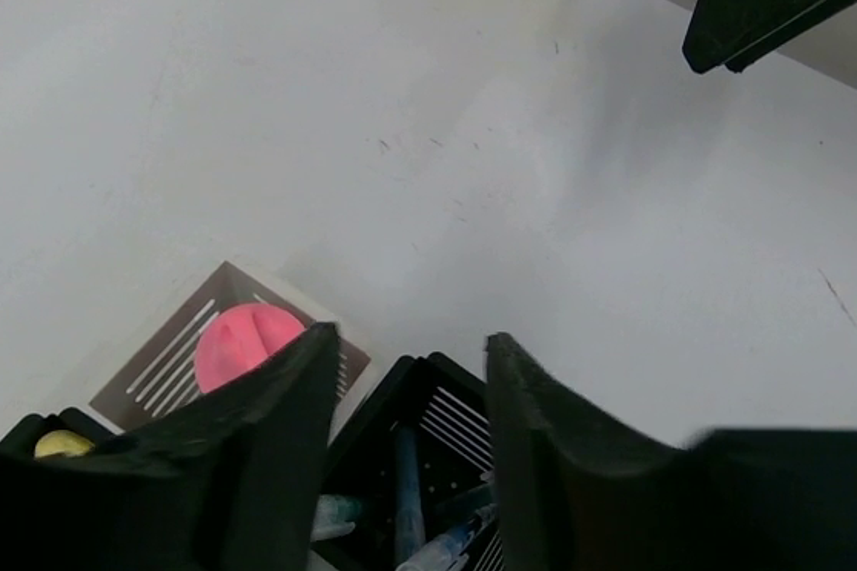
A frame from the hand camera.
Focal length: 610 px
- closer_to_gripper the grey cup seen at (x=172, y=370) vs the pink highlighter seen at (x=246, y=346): the pink highlighter
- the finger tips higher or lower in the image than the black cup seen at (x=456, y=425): higher
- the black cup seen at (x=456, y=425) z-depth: 10.7 inches
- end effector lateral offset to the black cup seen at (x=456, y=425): right: 0.6 inches
